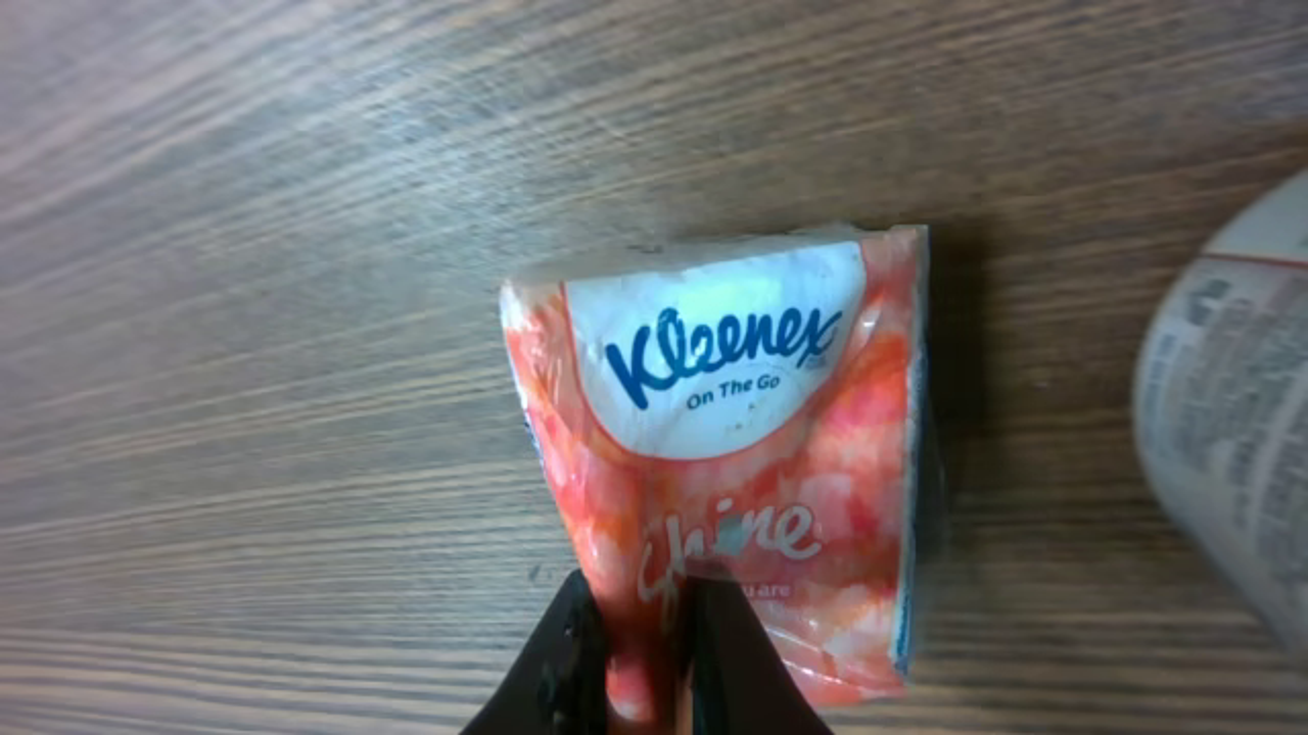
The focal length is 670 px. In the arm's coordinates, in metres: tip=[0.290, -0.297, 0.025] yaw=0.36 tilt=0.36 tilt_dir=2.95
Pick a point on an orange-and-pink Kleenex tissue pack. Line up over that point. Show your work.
Orange-and-pink Kleenex tissue pack: at (726, 460)
Going straight down, the gripper lands at: (703, 501)
Offset right in the image ≈ 0.011 m
Offset up in the image ≈ 0.025 m
Image right, in the arm's axes = (cos(yaw), sin(yaw)) = (cos(0.36), sin(0.36)) = (0.936, 0.352)
Image up, in the arm's axes = (-sin(yaw), cos(yaw)) = (-0.352, 0.936)
Move = offset right × image right + offset up × image up = 0.011 × (0.936, 0.352) + 0.025 × (-0.352, 0.936) = (0.001, 0.027) m
Target = tip + move = (0.290, -0.297) + (0.001, 0.027) = (0.291, -0.270) m
Length of the move = √(0.001² + 0.027²) = 0.027 m
Lined up already (within 0.02 m)? 0.027 ≥ 0.02, so no
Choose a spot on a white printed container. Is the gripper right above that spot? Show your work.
White printed container: at (1239, 409)
Going straight down, the gripper lands at: (703, 501)
Offset right in the image ≈ 0.063 m
Offset up in the image ≈ 0.037 m
Image right, in the arm's axes = (cos(yaw), sin(yaw)) = (cos(0.36), sin(0.36)) = (0.936, 0.352)
Image up, in the arm's axes = (-sin(yaw), cos(yaw)) = (-0.352, 0.936)
Move = offset right × image right + offset up × image up = 0.063 × (0.936, 0.352) + 0.037 × (-0.352, 0.936) = (0.046, 0.057) m
Target = tip + move = (0.290, -0.297) + (0.046, 0.057) = (0.336, -0.240) m
Length of the move = √(0.046² + 0.057²) = 0.073 m
Lined up (within 0.02 m)? 0.073 ≥ 0.02, so no
